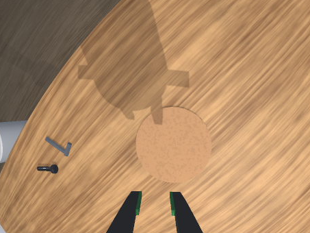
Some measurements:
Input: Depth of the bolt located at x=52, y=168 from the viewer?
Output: 0.286 meters
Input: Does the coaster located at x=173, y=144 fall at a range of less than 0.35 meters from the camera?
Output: yes
